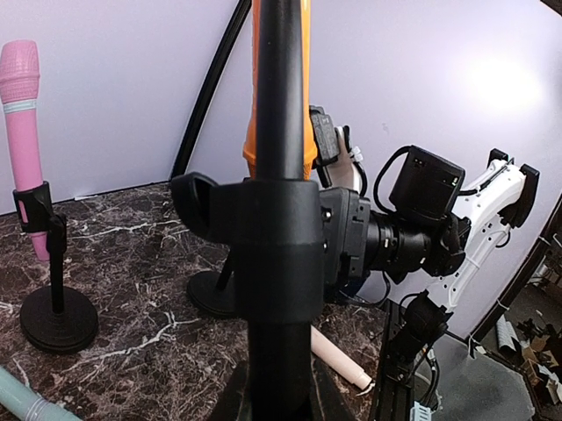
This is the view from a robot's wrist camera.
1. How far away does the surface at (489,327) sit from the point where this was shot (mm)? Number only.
639
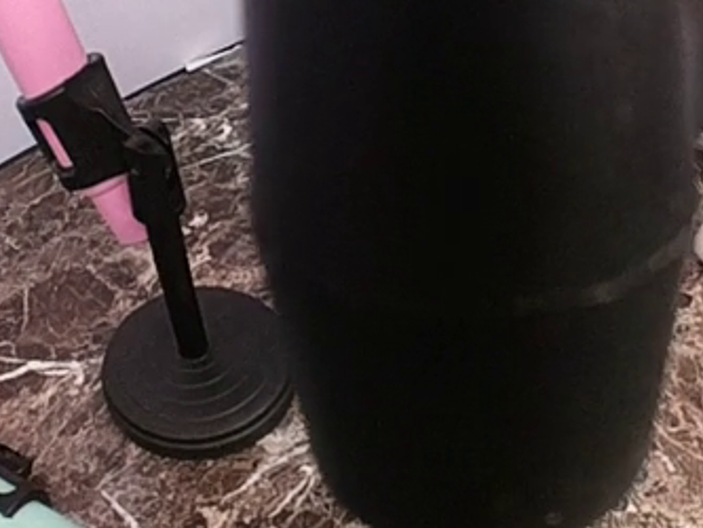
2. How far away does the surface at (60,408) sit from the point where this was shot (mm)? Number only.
386
